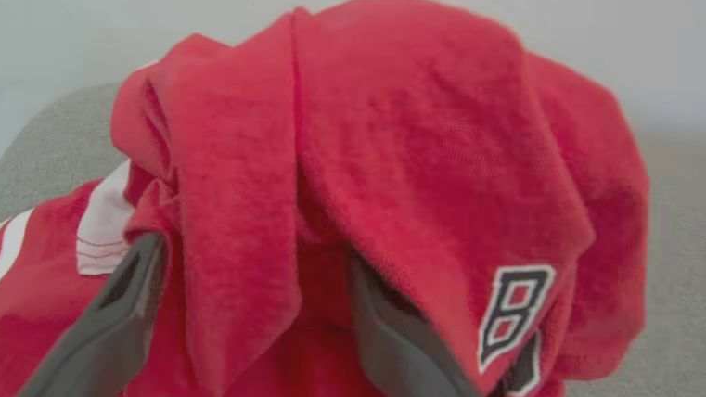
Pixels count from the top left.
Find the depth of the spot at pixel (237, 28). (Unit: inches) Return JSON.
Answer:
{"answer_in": 15.0}
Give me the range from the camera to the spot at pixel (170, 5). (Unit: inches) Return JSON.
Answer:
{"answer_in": 13.9}
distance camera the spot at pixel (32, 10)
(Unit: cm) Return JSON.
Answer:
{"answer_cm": 33.1}
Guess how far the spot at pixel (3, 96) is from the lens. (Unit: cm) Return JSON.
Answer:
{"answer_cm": 38.3}
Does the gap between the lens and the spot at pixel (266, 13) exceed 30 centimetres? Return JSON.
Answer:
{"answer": true}
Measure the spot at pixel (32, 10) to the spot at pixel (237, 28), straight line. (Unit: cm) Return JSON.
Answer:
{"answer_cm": 17.2}
